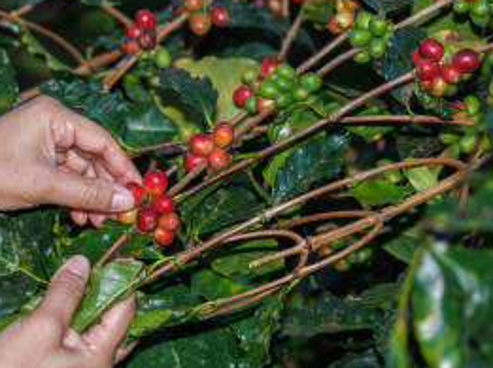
From end to end, how long is the cluster of coffee cherries @ [274, 87]?
A) 6 centimeters
B) 4 centimeters
Answer:
A)
